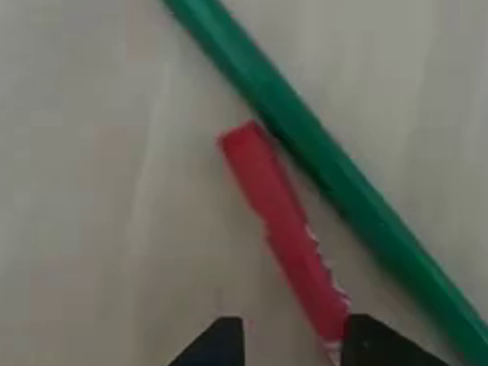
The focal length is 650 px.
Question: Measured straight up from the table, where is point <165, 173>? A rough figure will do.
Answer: ~0 cm

